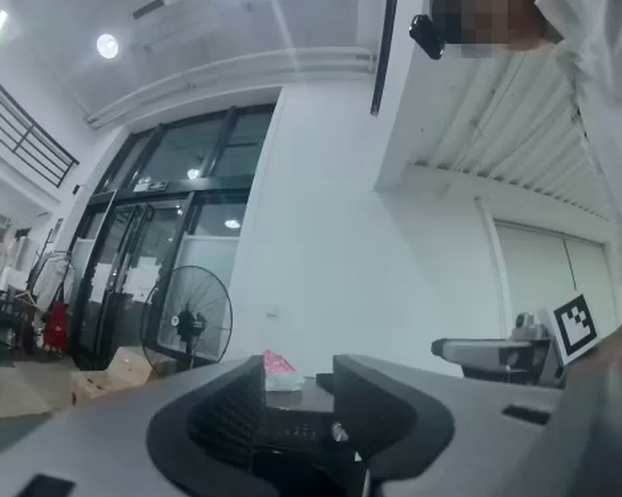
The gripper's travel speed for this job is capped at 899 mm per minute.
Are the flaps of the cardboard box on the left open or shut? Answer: The cardboard box has its flaps open.
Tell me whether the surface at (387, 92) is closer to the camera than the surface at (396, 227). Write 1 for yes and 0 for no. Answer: 1
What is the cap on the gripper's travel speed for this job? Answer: The travel speed is capped at 899 mm per minute.
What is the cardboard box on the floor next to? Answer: the black standing fan
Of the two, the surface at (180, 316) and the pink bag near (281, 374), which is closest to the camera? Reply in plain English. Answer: Comparing the surface at (180, 316) and the pink bag near (281, 374), the smaller distance from the camera belongs to the pink bag near (281, 374).
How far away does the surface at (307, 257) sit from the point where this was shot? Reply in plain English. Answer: From where the picture was taken, the surface at (307, 257) is about 1.62 metres away.
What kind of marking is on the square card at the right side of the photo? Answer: a black and white square marker pattern
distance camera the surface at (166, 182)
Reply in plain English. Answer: From where the picture was taken, the surface at (166, 182) is about 2.42 metres away.
